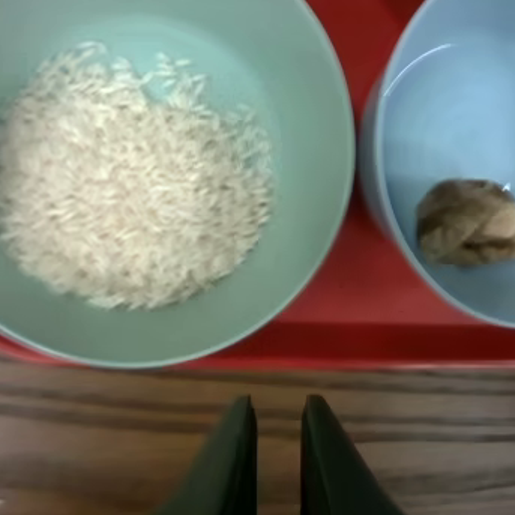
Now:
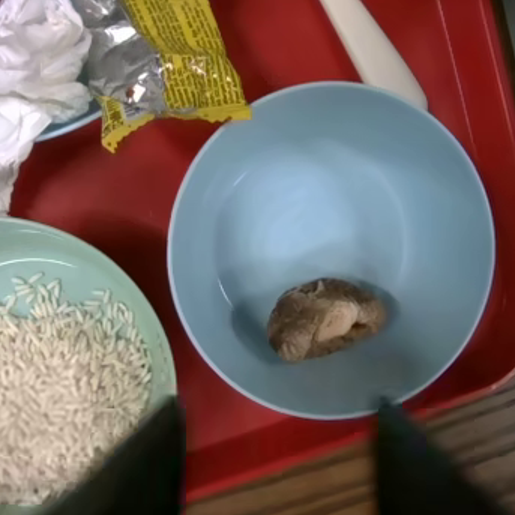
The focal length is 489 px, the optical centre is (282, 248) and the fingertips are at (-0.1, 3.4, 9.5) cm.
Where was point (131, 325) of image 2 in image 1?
[264, 156]
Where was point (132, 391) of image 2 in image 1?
[245, 226]
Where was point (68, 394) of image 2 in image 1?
[183, 199]
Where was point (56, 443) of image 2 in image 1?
[153, 247]
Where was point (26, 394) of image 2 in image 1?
[139, 179]
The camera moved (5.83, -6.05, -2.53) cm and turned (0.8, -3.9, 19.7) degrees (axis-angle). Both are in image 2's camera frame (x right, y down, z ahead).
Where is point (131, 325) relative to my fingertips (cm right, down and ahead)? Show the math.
Same point in image 1: (264, 156)
Lens distortion: small
Without the rotation = (264, 156) rotated by (-0.8, 3.9, -19.7) degrees = (268, 169)
Disparity in y = 169 - 325 = -156 px
Pixels from centre = 169 - 248 = -79 px
Depth = (focal length * move down - pixels from centre * move ahead) / disparity = (489 * (-6.05) - (-79) * (-2.53)) / (-156) = (-2958.45 - 199.87) / (-156) = -3158.32 / (-156) = 20.2 cm
Right of the camera = (x - centre x) * depth / focal length = (131 - 282) * 20.2 / 489 = -6.2 cm
Down from the camera = (y - centre y) * depth / focal length = (325 - 248) * 20.2 / 489 = 3.2 cm
From the fingertips = (right, down, depth) - fingertips = (-6.2, 3.2, 20.2) - (-0.1, 3.4, 9.5) = (-6.1, -0.2, 10.7) cm
If I closed now, would that point be between the fingertips? no
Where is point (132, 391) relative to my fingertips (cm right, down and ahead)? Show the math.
Same point in image 1: (245, 226)
Lens distortion: small
Without the rotation = (245, 226) rotated by (-0.8, 3.9, -19.7) degrees = (274, 241)
Disparity in y = 241 - 391 = -150 px
Pixels from centre = 241 - 248 = -7 px
Depth = (focal length * move down - pixels from centre * move ahead) / disparity = (489 * (-6.05) - (-7) * (-2.53)) / (-150) = (-2958.45 - 17.71) / (-150) = -2976.16 / (-150) = 19.8 cm
Right of the camera = (x - centre x) * depth / focal length = (132 - 282) * 19.8 / 489 = -6.1 cm
Down from the camera = (y - centre y) * depth / focal length = (391 - 248) * 19.8 / 489 = 5.8 cm
From the fingertips = (right, down, depth) - fingertips = (-6.1, 5.8, 19.8) - (-0.1, 3.4, 9.5) = (-6.0, 2.4, 10.3) cm
If I closed now, would that point be between the fingertips? no
